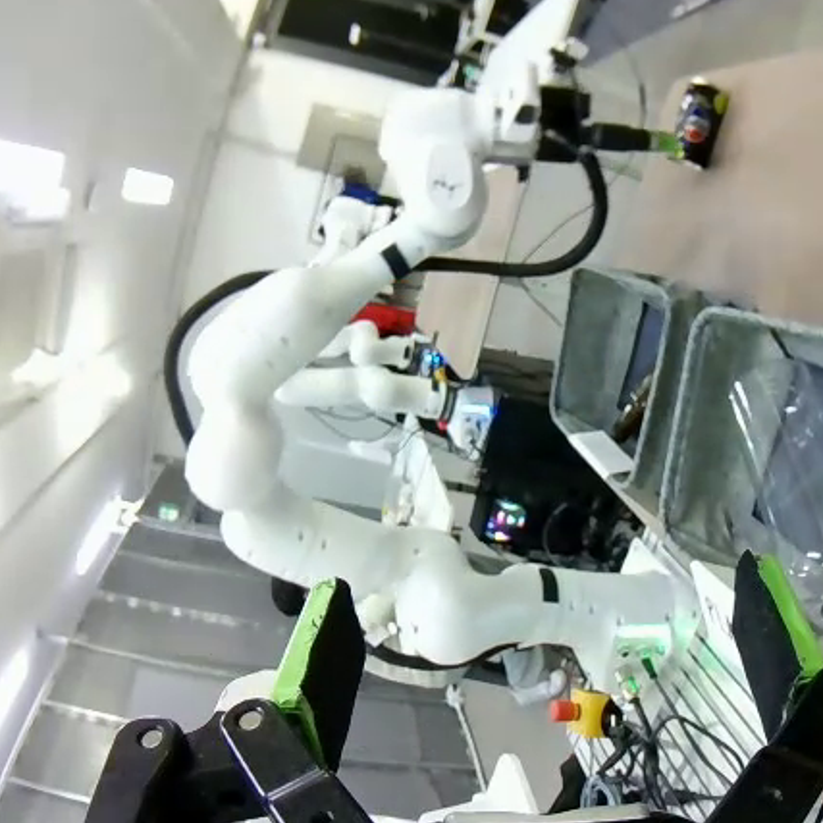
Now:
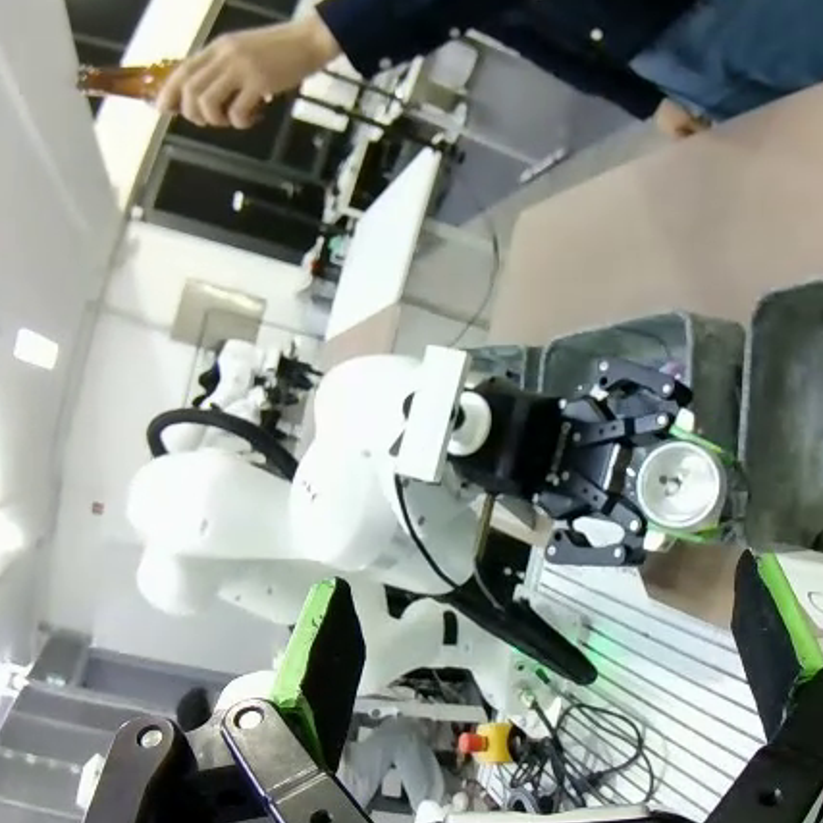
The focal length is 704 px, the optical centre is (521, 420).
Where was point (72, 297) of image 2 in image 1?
[187, 131]
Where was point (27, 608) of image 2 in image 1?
[141, 441]
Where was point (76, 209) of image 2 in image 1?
[186, 43]
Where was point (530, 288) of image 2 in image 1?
[683, 188]
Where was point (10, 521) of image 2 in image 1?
[119, 363]
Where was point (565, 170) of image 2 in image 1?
[724, 12]
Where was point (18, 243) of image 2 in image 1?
[119, 87]
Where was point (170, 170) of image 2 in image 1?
out of view
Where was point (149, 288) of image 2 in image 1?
[274, 114]
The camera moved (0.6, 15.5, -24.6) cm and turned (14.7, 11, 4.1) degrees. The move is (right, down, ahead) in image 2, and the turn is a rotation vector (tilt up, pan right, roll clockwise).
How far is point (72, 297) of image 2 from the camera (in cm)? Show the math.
In image 1: (187, 131)
Lens distortion: too large to triangulate
Depth: about 445.0 cm
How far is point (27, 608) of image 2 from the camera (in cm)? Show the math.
In image 1: (141, 441)
Lens distortion: too large to triangulate
Depth: about 426.6 cm
